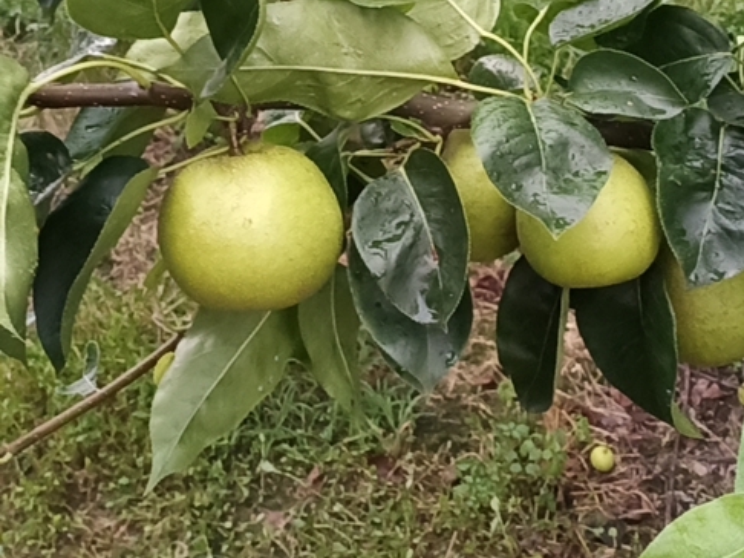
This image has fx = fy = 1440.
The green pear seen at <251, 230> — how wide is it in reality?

7.7 centimeters

